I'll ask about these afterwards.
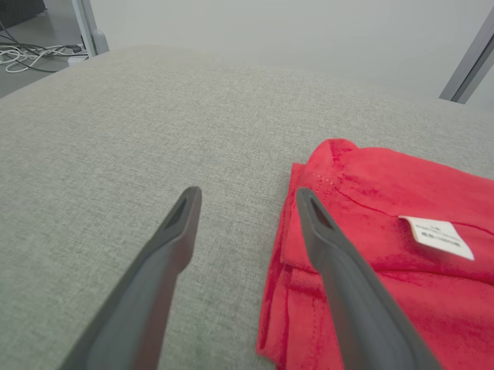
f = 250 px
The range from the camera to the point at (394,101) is 29 centimeters.
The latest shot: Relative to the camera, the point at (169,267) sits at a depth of 8 centimeters.
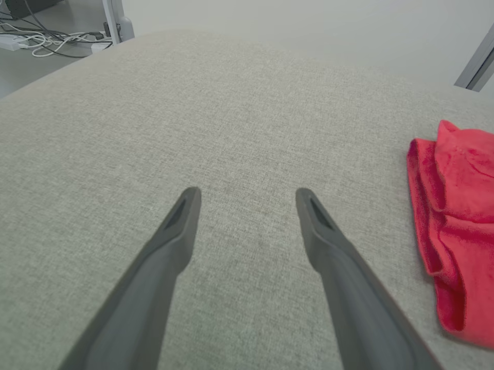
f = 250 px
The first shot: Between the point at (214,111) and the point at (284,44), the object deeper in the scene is the point at (284,44).
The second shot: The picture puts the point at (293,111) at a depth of 23 centimeters.
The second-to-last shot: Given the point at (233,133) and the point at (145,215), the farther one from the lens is the point at (233,133).
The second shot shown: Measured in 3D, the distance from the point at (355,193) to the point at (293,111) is 10 centimeters.
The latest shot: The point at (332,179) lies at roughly 18 centimeters from the camera.
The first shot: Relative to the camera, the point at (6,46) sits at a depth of 118 centimeters.
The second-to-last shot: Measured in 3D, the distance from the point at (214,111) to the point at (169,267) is 19 centimeters.
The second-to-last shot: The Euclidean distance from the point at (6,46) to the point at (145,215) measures 166 centimeters.
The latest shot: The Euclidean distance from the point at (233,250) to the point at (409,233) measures 11 centimeters.
